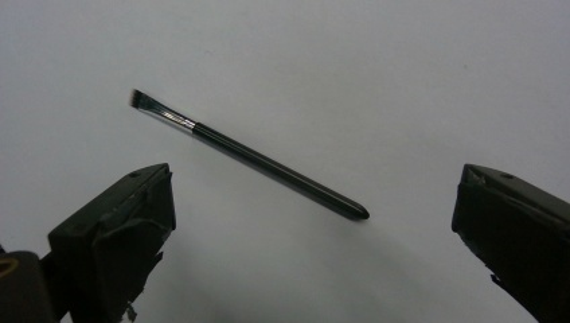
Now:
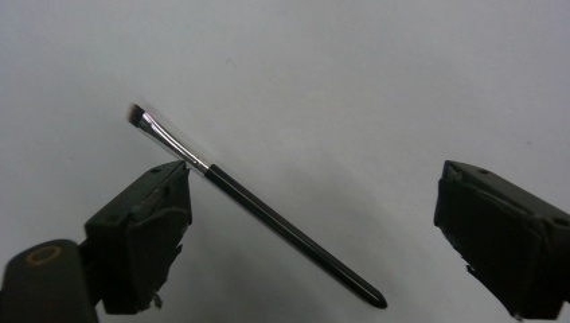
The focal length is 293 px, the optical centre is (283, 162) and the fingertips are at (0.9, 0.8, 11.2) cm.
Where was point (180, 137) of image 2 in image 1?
[172, 109]
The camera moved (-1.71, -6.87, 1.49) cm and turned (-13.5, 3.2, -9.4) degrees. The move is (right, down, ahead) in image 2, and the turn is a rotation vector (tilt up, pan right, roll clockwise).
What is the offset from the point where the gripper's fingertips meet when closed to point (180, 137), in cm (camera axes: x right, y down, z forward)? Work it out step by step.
Same point in image 1: (172, 109)
Lens distortion: small
Corrected for the turn = (172, 109) rotated by (13.5, -3.2, 9.4) degrees = (160, 10)
Disparity in y = 10 - 137 = -127 px
Pixels from centre = 10 - 162 = -152 px
Depth = (focal length * move down - pixels from centre * move ahead) / disparity = (293 * (-6.87) - (-152) * 1.49) / (-127) = (-2012.91 - (-226.48)) / (-127) = -1786.43 / (-127) = 14.1 cm
Right of the camera = (x - centre x) * depth / focal length = (180 - 283) * 14.1 / 293 = -5.0 cm
Down from the camera = (y - centre y) * depth / focal length = (137 - 162) * 14.1 / 293 = -1.2 cm
From the fingertips = (right, down, depth) - fingertips = (-5.0, -1.2, 14.1) - (0.9, 0.8, 11.2) = (-5.9, -2.0, 2.9) cm
Would the fingertips close on that exact spot? no
